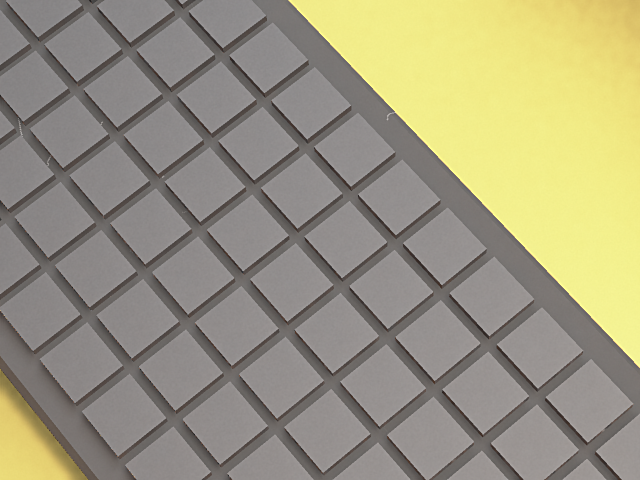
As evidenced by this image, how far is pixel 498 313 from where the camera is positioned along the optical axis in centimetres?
46.6

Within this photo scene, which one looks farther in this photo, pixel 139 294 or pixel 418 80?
pixel 418 80

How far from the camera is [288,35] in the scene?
50.4 centimetres

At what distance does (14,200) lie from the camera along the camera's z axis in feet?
1.59

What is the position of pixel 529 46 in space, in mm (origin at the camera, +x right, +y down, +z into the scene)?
(61, -57, 514)

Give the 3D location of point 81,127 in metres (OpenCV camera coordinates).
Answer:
(-0.067, -0.032, 0.493)

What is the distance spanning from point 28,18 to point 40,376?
0.354ft

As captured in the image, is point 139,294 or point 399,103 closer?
point 139,294

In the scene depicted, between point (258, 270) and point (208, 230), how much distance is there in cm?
1.8

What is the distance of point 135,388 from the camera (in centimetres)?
46.4

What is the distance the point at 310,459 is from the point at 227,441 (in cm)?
2.2

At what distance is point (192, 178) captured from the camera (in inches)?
19.11

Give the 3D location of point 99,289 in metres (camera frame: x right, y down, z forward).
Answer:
(-0.060, 0.013, 0.475)

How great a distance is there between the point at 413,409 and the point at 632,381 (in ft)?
0.19

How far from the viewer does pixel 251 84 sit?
0.50 metres

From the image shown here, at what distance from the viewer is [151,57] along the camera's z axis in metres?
0.50

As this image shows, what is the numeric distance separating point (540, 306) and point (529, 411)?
30 millimetres

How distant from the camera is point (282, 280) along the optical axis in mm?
473

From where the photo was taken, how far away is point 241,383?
0.47 metres

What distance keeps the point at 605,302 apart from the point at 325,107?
0.10m

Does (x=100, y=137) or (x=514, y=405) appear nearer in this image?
(x=514, y=405)
